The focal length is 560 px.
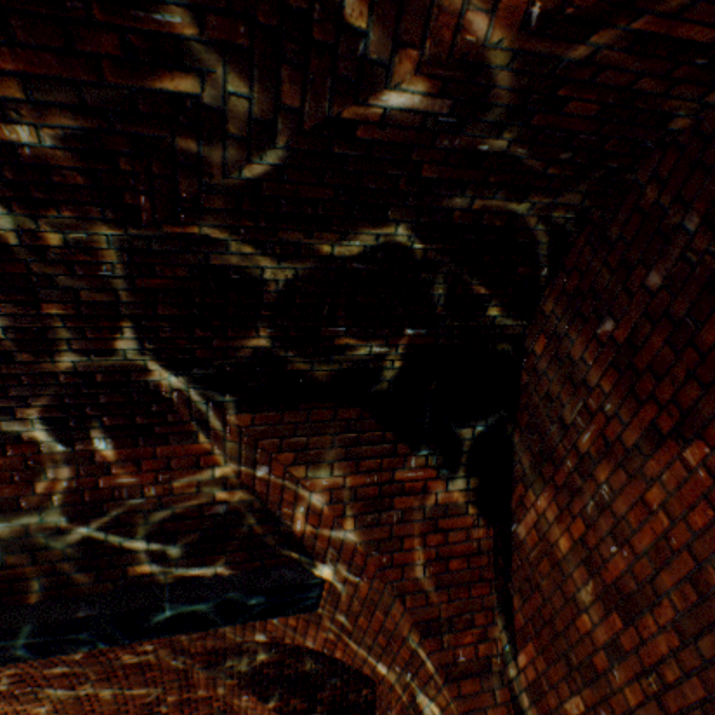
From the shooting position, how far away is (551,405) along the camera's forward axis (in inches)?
121

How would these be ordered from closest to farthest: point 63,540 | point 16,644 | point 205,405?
point 205,405, point 63,540, point 16,644

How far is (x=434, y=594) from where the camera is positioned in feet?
12.3

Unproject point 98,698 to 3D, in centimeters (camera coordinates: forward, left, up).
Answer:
(633, 265, -354)

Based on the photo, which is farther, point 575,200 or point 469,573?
point 469,573

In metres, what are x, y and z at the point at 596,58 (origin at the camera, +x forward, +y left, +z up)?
(1.61, -0.75, 0.93)

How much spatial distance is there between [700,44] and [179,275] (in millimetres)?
2198

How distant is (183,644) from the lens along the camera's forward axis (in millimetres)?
5718

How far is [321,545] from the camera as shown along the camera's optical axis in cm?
390

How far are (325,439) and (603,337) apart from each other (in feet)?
5.64

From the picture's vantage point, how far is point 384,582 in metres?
3.71

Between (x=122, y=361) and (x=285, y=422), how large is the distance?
92cm

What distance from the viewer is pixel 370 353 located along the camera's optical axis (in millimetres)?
3204

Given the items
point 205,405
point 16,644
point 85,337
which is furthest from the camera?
point 16,644

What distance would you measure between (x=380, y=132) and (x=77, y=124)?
106 centimetres

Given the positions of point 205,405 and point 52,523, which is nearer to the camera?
point 205,405

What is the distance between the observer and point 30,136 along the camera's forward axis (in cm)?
204

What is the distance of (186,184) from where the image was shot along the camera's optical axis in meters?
2.24

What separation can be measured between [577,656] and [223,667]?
4643 mm

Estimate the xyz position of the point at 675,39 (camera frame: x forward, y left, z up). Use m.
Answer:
(1.50, -0.94, 0.94)

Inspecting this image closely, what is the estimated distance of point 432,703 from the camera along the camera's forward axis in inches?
154

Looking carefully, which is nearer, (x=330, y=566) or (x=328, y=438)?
(x=328, y=438)

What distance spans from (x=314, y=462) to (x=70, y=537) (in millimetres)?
1535
